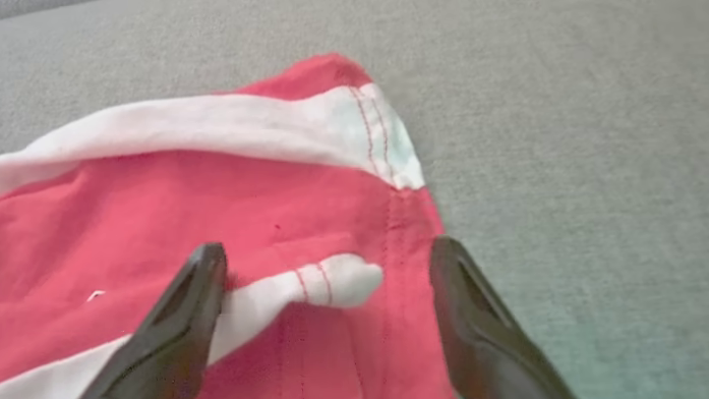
Say the depth of the spot at pixel column 218, row 48.
23.6 centimetres

Which is at less depth: the spot at pixel column 546, row 346 or the spot at pixel column 376, row 189?
The spot at pixel column 546, row 346

Please report the distance between the lens and the spot at pixel column 637, row 278.
13.8 centimetres

So how far is the spot at pixel column 218, row 48 from the spot at pixel column 197, row 226?
12.2 centimetres

Need the farther of the spot at pixel column 413, row 264 and the spot at pixel column 704, row 167 from the camera.
The spot at pixel column 704, row 167

How far do you reckon the spot at pixel column 376, row 189 is from the spot at pixel column 704, row 167?
10.3 centimetres

Tell me the distance from the viewpoint to the spot at pixel column 197, row 226.
14.4 centimetres

